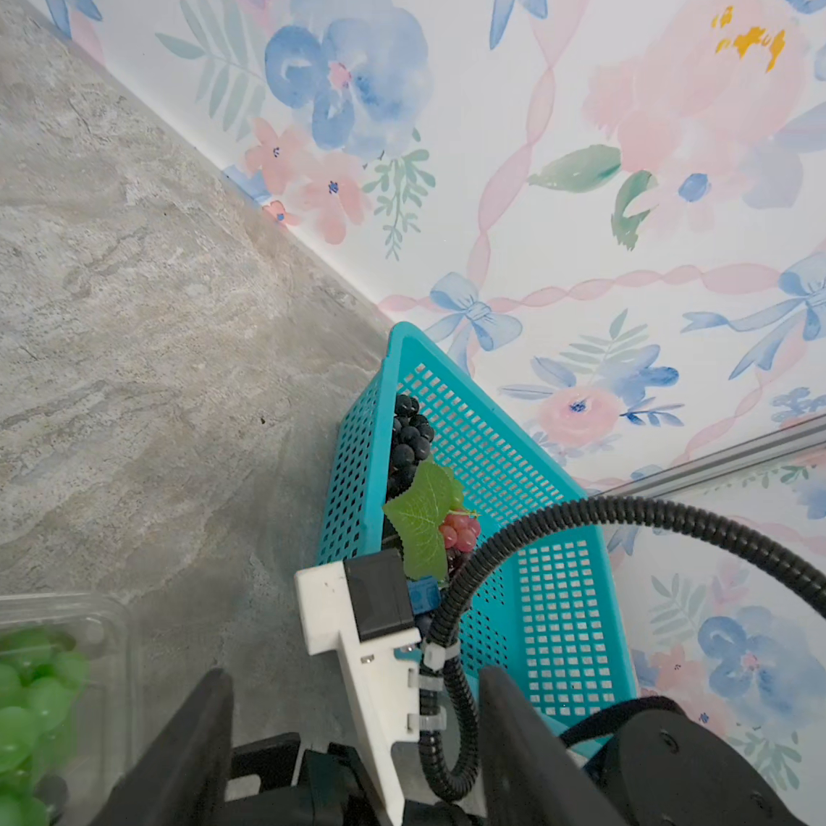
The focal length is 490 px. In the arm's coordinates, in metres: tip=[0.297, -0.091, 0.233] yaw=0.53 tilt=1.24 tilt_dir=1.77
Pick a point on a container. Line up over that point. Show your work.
Container: pixel (117, 646)
Where the gripper would land: (27, 749)
Error right in the image ≈ 0.027 m
Error up in the image ≈ 0.047 m
Image right, in the arm's axes = (cos(yaw), sin(yaw)) = (cos(0.53), sin(0.53)) = (0.863, 0.506)
Image up, in the arm's axes = (-sin(yaw), cos(yaw)) = (-0.506, 0.863)
Move = error right × image right + error up × image up = 0.027 × (0.863, 0.506) + 0.047 × (-0.506, 0.863) = (0.000, 0.054) m
Target = tip + move = (0.297, -0.091) + (0.000, 0.054) = (0.297, -0.037) m
Distance to move = √(0.000² + 0.054²) = 0.054 m
Lined up before moving (within 0.02 m)? 0.054 ≥ 0.02, so no
